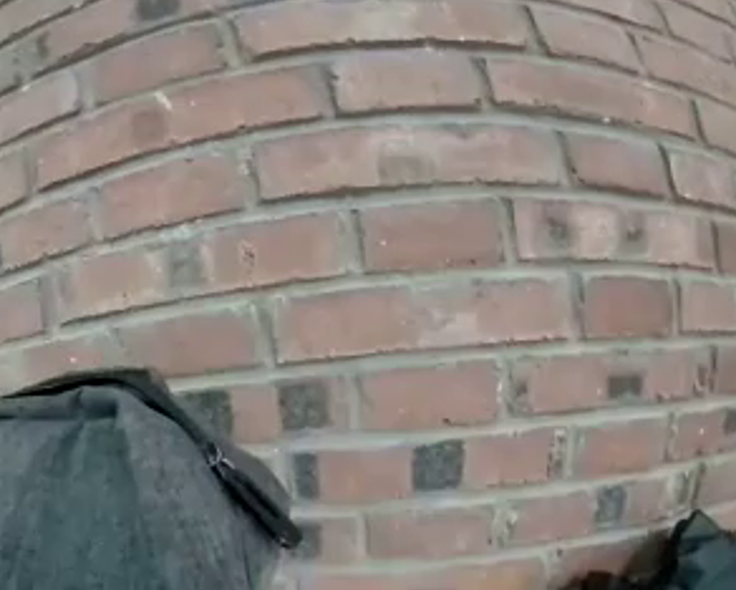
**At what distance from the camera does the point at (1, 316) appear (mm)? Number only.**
234

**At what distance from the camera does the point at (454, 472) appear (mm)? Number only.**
298

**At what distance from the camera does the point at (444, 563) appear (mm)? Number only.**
294

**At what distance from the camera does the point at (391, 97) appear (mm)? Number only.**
306

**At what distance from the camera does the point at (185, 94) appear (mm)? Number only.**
278

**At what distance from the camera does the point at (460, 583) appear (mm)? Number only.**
296

